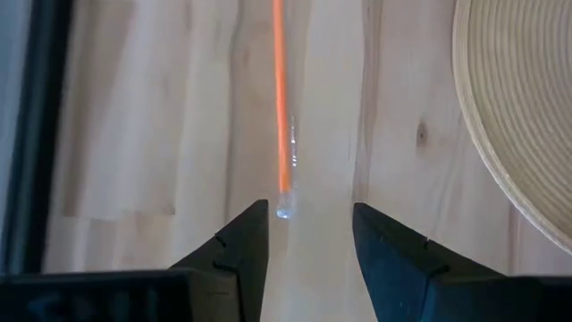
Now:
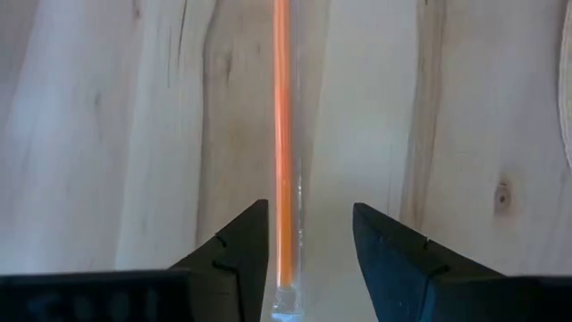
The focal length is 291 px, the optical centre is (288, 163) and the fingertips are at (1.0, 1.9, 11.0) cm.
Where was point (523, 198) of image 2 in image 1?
[435, 135]
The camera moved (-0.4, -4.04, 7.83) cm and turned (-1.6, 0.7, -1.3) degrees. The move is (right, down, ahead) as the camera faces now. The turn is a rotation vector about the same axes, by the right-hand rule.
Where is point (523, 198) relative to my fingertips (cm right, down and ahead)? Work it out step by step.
Same point in image 1: (435, 135)
Lens distortion: small
Without the rotation = (435, 135) rotated by (1.6, -0.7, 1.3) degrees = (432, 130)
Disparity in x = 432 - 523 = -91 px
Pixels from centre = 432 - 288 = 144 px
Depth = (focal length · move right - pixels from centre · move ahead) / disparity = (291 · (-0.4) - 144 · 7.83) / (-91) = (-116.4 - 1127.52) / (-91) = -1243.92 / (-91) = 13.7 cm
Right of the camera = (x - centre x) · depth / focal length = (523 - 288) · 13.7 / 291 = 11.1 cm
Down from the camera = (y - centre y) · depth / focal length = (198 - 163) · 13.7 / 291 = 1.6 cm
From the fingertips = (right, down, depth) - fingertips = (11.1, 1.6, 13.7) - (1.0, 1.9, 11.0) = (10.1, -0.3, 2.7) cm
Would the fingertips close on that exact spot? no
